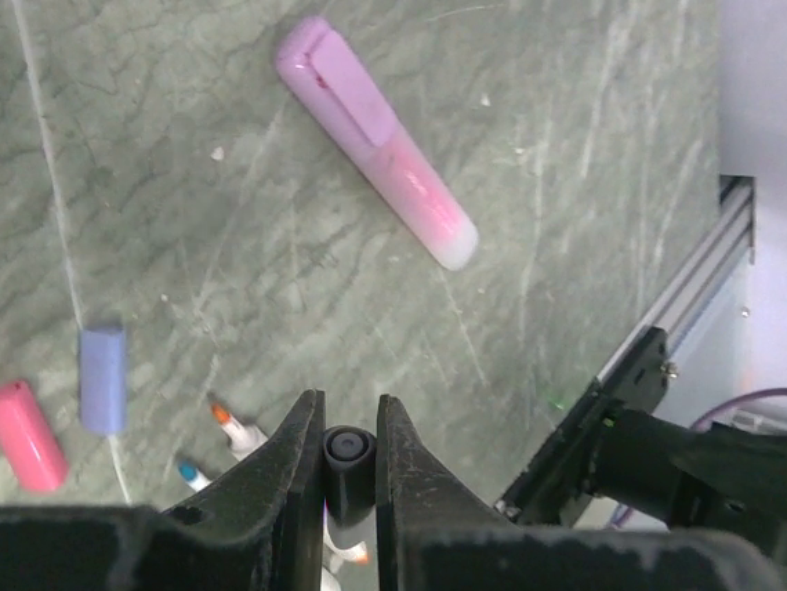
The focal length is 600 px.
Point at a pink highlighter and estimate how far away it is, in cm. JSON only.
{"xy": [321, 68], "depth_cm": 18.5}
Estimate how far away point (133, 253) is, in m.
0.18
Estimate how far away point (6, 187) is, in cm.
15.0
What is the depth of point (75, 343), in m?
0.17
